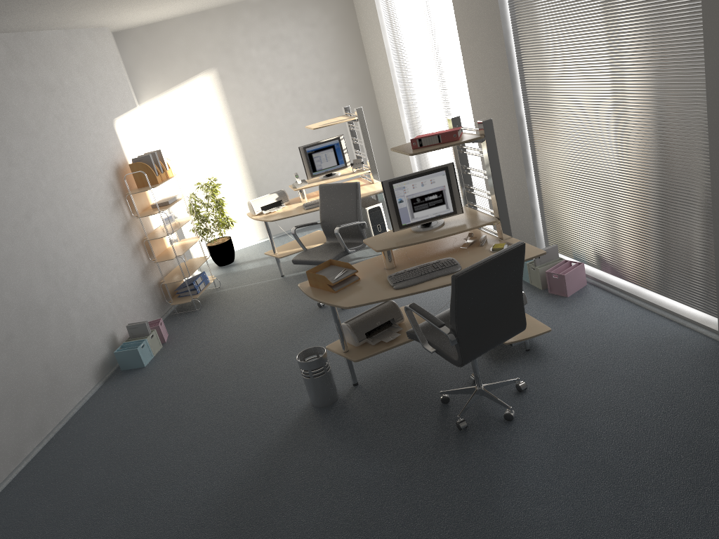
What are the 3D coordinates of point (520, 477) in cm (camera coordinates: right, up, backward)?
(83, -107, -320)

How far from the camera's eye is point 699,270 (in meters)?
3.95

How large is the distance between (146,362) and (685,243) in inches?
177

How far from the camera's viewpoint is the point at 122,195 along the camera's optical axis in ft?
20.9

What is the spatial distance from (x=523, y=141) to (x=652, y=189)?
58.0 inches

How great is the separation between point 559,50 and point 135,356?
4.35 m

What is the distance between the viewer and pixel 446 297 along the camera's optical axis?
542 centimetres

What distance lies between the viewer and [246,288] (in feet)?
22.8

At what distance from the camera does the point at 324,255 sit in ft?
18.3

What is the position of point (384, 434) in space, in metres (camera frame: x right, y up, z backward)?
(0.15, -1.02, -3.83)

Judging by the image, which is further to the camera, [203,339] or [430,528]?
[203,339]

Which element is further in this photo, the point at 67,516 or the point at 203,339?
the point at 203,339

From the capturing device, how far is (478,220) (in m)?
4.34

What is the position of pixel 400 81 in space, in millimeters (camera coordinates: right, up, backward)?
(512, 2339, -7756)

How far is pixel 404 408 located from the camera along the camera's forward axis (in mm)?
4031

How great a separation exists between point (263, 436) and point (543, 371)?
74.3 inches

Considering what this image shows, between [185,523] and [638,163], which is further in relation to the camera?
[638,163]

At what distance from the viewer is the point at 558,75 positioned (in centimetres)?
465

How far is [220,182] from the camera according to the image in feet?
26.9

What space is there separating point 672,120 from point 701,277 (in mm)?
1014

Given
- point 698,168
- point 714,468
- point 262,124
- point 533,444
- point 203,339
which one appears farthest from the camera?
point 262,124

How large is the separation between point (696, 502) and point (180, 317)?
5.14m

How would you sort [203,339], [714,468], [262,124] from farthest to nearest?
1. [262,124]
2. [203,339]
3. [714,468]
